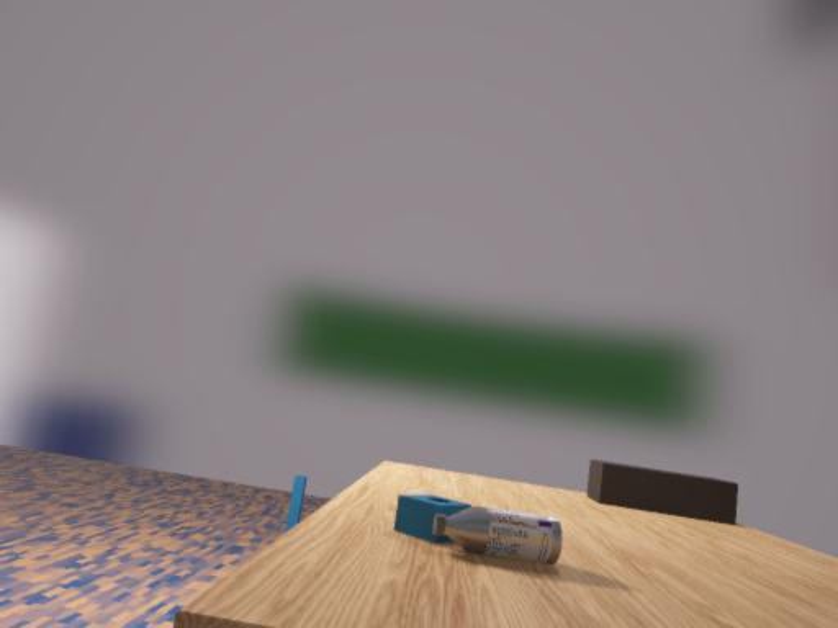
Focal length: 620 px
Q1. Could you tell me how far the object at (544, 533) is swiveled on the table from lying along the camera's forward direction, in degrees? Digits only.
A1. 84

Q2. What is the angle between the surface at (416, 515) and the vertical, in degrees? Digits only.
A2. 0

